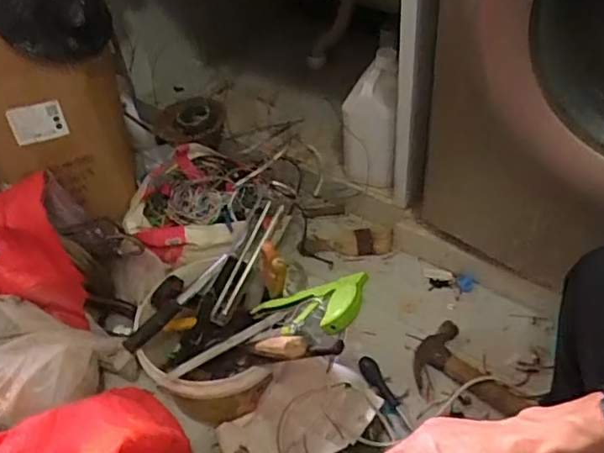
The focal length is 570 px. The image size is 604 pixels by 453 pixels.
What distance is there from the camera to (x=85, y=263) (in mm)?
929

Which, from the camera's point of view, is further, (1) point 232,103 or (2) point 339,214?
(1) point 232,103

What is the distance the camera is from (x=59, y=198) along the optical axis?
3.126 feet

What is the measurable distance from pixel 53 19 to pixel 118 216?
37.1 cm

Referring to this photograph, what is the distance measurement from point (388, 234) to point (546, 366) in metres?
0.358

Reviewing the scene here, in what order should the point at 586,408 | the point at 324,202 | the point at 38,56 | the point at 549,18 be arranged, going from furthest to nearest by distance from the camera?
the point at 324,202 > the point at 38,56 > the point at 549,18 > the point at 586,408

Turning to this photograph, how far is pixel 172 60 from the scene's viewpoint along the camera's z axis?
1.381 m

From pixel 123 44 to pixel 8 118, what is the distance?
1.711ft

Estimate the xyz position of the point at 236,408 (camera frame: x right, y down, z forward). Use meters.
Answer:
(-0.101, 0.280, 0.898)

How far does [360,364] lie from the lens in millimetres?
944

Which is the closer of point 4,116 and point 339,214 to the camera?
point 4,116

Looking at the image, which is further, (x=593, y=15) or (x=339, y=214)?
(x=339, y=214)

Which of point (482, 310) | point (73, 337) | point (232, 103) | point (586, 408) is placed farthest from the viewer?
point (232, 103)

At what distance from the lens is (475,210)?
3.455ft

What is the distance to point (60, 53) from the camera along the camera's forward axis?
0.839 m

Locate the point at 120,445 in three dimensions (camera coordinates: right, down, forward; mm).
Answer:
(-194, 234, 621)

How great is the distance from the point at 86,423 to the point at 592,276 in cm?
56.7

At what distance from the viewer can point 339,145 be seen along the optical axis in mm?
1283

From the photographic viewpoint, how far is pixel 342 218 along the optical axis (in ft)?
3.970

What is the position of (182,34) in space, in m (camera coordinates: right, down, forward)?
(-0.281, -0.453, 1.333)

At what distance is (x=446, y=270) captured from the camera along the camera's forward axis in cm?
108.4

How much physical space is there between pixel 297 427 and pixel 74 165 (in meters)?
0.563

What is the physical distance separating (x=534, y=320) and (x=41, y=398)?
798mm
